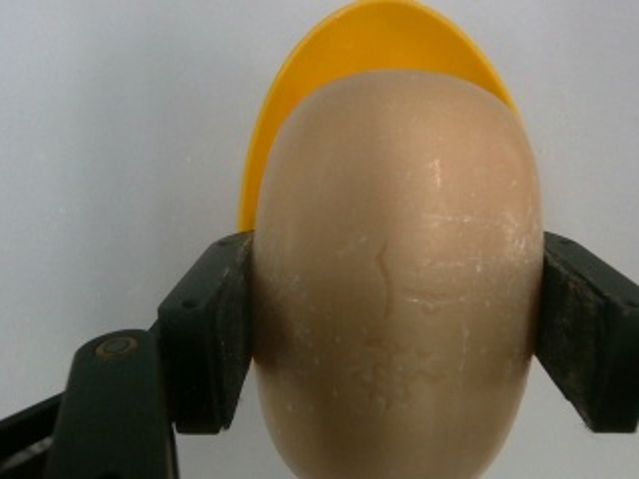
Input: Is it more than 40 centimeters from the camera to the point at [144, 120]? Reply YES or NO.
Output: NO
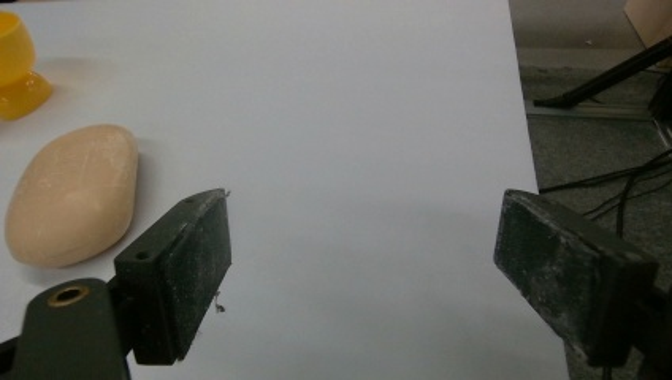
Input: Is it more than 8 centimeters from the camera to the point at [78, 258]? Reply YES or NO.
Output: YES
